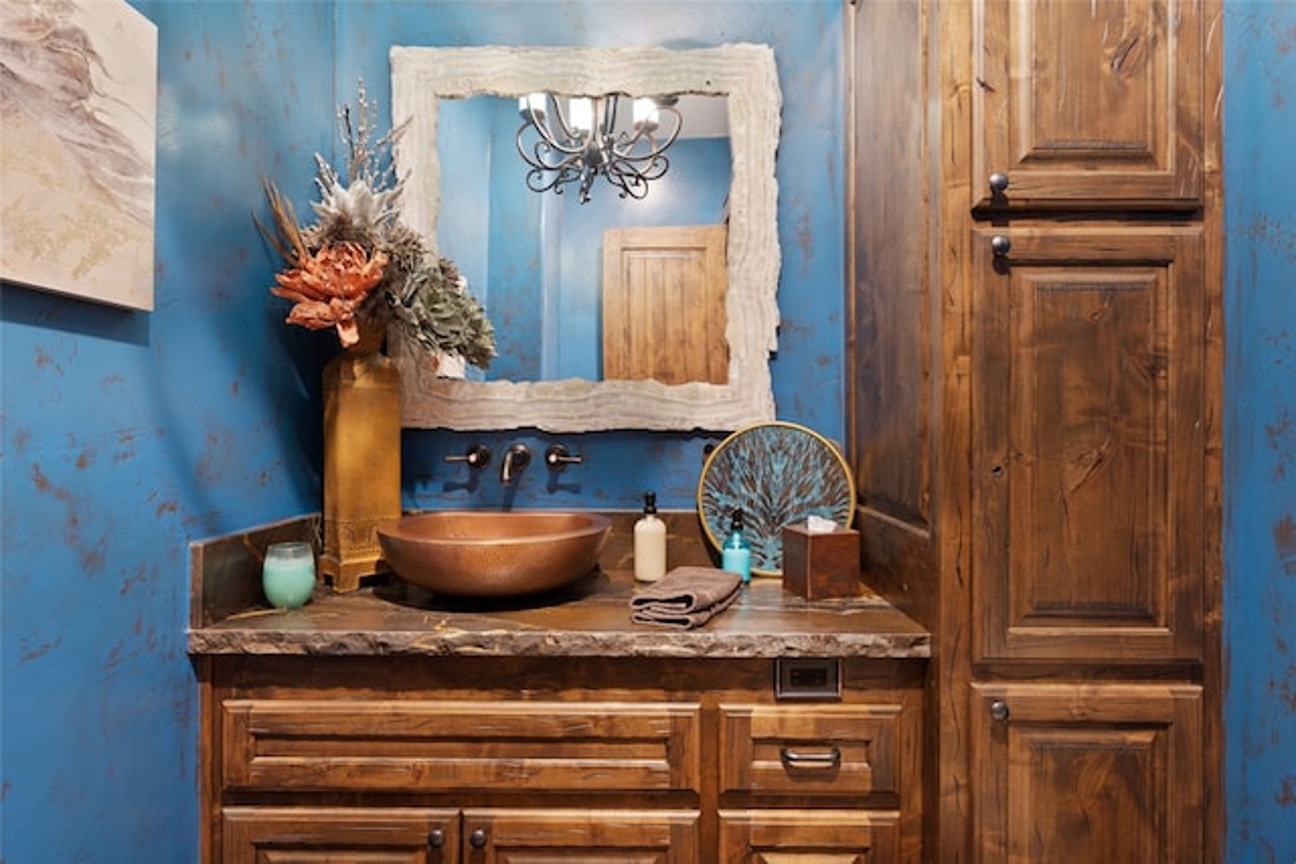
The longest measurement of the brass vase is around 0.48m.
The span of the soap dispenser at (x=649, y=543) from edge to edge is 0.06m.
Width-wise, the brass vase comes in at 0.14m.
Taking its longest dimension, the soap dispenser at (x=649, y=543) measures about 0.17m.
